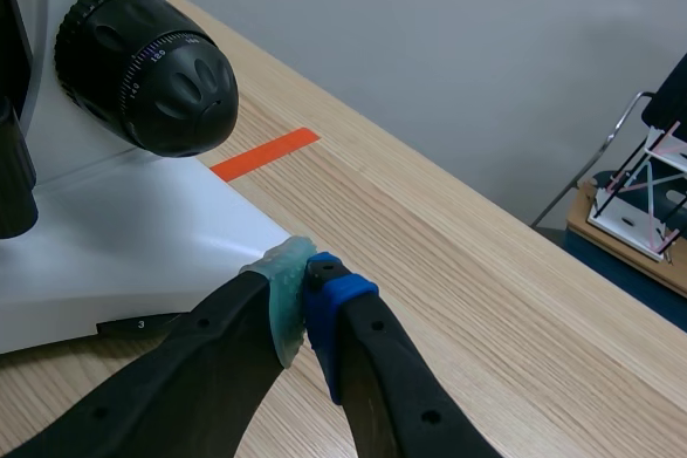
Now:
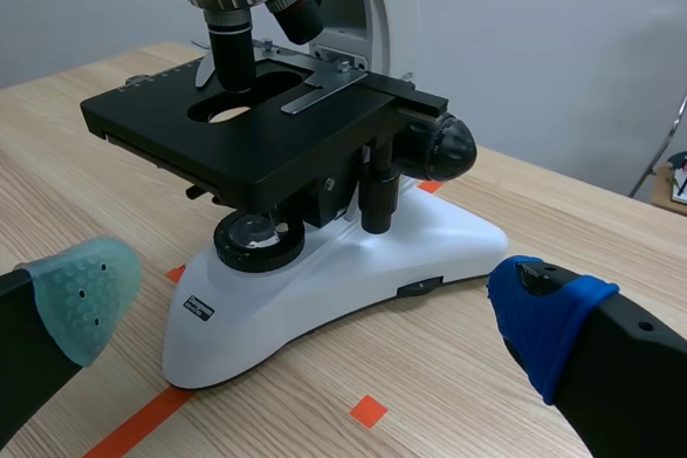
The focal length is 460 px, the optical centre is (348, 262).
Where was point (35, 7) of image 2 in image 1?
out of view
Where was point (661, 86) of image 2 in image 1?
[605, 94]
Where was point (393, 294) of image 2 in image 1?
[92, 332]
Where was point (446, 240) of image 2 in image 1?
[197, 255]
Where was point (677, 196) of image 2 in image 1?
[593, 218]
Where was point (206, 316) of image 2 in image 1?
out of view
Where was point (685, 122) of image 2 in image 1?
[619, 139]
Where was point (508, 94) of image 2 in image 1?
[448, 66]
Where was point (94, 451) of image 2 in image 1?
out of view
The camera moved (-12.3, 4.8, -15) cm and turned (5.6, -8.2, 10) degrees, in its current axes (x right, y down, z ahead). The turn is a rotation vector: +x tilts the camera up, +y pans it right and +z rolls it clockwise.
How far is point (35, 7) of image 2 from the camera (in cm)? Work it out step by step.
In image 1: out of view, so can't triangulate
Depth by eye ≈ 114.2 cm
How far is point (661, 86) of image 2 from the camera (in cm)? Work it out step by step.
In image 1: (605, 94)
Lens distortion: small
Without the rotation = (605, 94) rotated by (-5.6, 8.2, -10) degrees = (655, 81)
Parallax in x = 655 − 661 = -6 px, too small to triangulate
Depth by eye ≈ 117.4 cm
